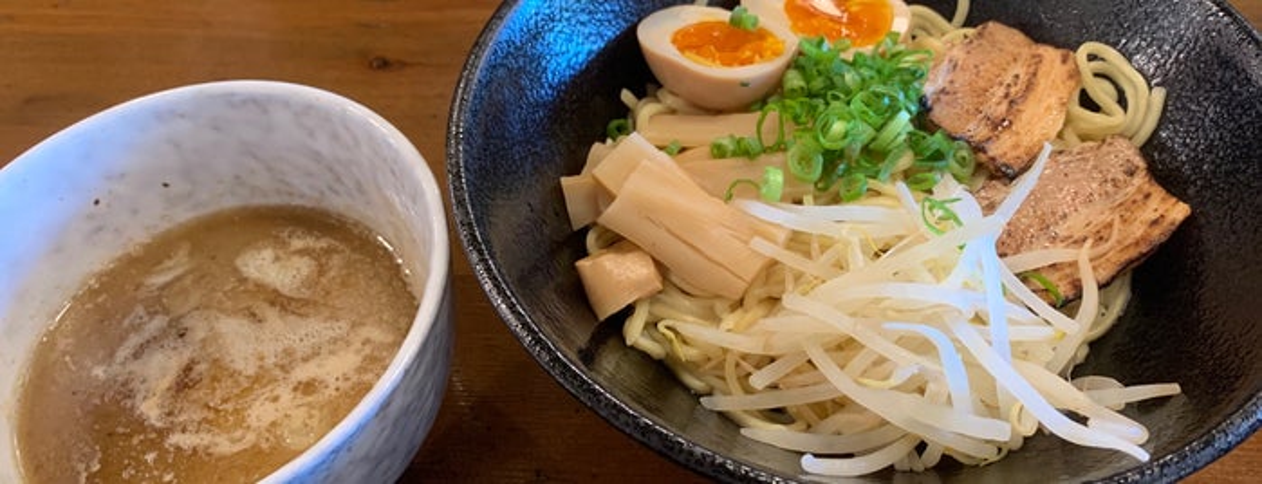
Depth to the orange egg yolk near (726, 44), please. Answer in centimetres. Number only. 49
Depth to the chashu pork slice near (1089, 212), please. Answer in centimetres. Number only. 45
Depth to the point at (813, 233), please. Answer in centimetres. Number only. 44
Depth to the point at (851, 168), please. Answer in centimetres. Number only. 45
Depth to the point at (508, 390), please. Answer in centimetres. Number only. 45
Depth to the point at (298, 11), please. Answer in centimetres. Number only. 57
